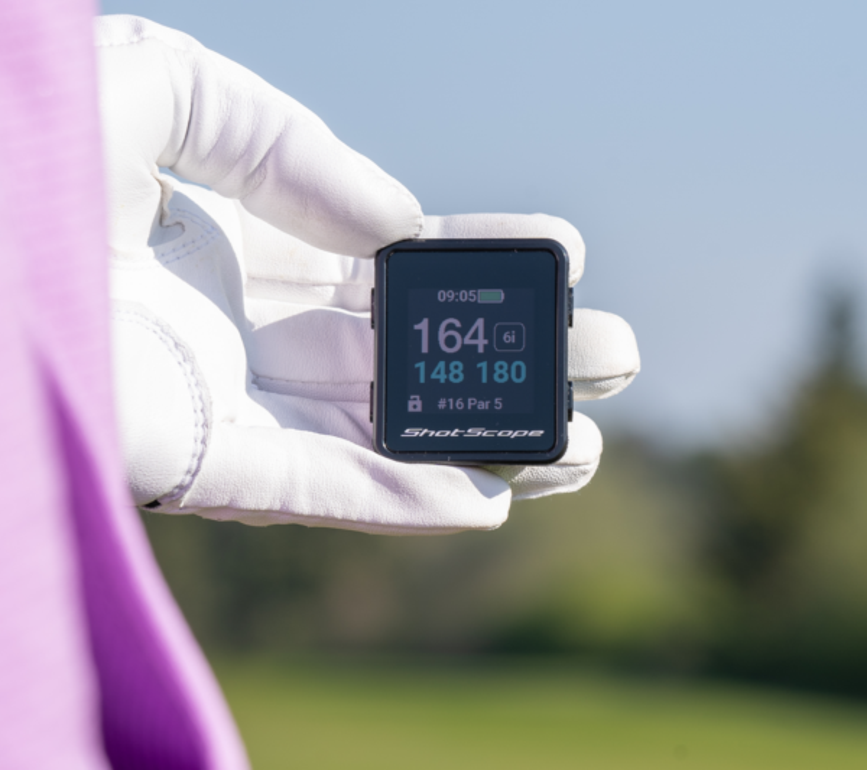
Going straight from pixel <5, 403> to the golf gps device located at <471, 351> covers 16.5 centimetres.
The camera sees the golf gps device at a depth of 31.8 centimetres.
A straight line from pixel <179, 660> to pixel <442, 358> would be 16.0 centimetres long.
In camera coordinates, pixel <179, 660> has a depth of 16.6 centimetres.
